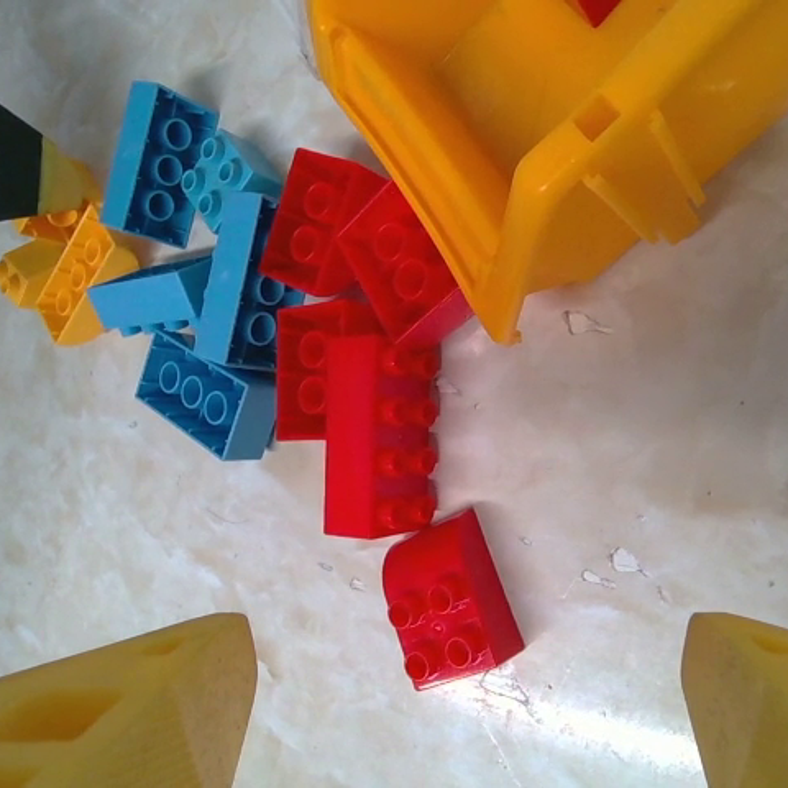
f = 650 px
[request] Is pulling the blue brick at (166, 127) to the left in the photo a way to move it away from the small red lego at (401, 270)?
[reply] yes
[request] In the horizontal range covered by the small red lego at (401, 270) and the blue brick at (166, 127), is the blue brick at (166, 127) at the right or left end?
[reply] left
